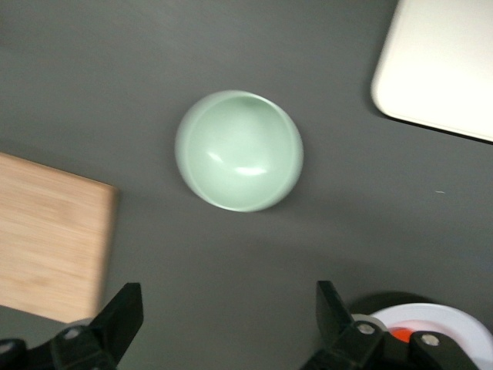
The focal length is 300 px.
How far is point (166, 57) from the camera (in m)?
0.37
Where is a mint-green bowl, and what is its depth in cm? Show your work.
Pixel: (239, 148)
Endpoints: (220, 206), (257, 96)
Apparent size = sqrt((257 - 220)^2 + (206 - 96)^2) = 116 px
True size ≈ 13.5 cm
Depth = focal length * true size / apparent size = 300 * 13.5 / 116 = 34.9 cm
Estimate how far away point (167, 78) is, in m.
0.38
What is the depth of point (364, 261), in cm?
42.0
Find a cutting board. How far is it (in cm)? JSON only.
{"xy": [55, 212], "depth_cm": 41.8}
